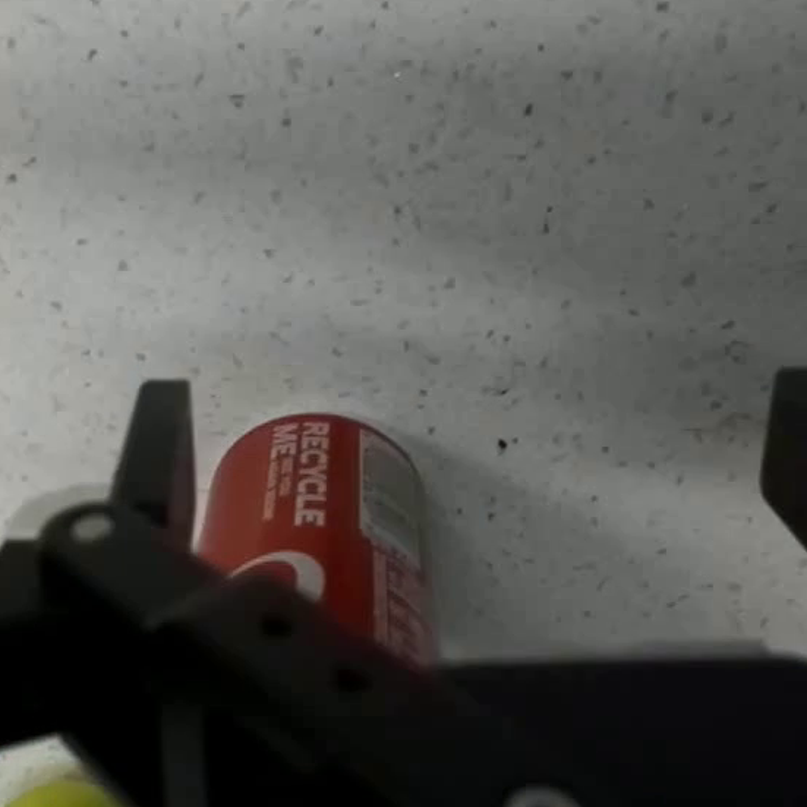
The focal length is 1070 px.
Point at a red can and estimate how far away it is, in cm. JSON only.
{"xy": [315, 527], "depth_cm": 23.1}
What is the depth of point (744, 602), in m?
0.29
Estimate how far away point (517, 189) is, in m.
0.25
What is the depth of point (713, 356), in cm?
26.2
